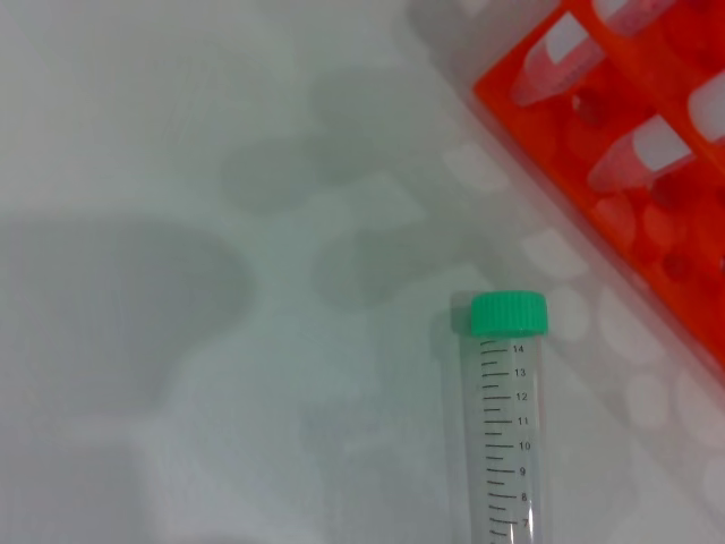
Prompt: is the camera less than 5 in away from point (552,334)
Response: No

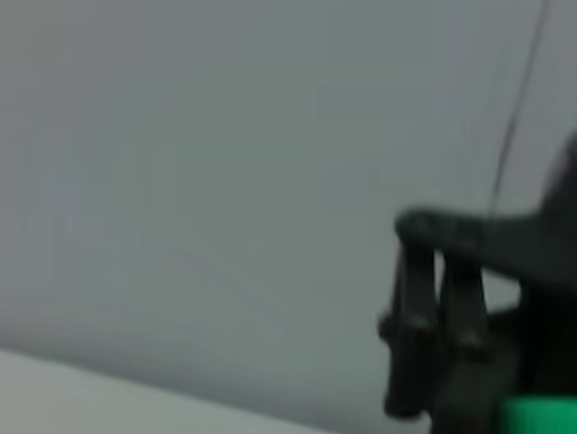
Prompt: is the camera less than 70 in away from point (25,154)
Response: Yes

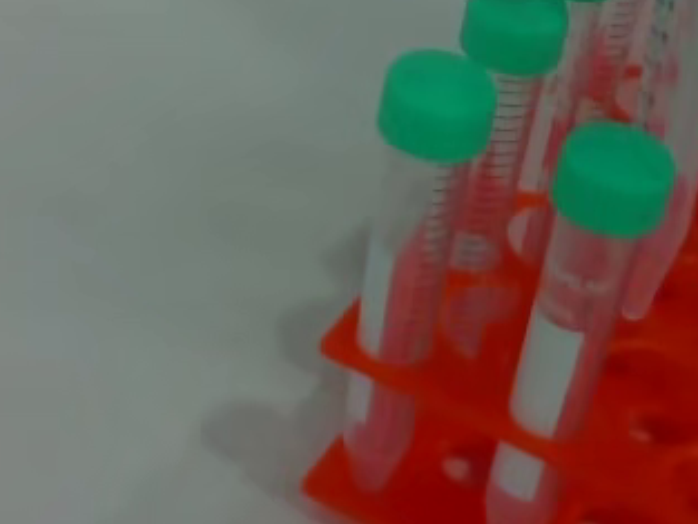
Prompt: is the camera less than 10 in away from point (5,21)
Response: No

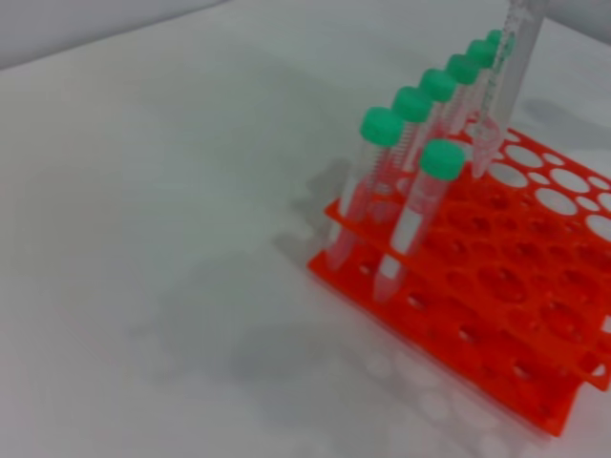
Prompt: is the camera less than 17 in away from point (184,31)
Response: No

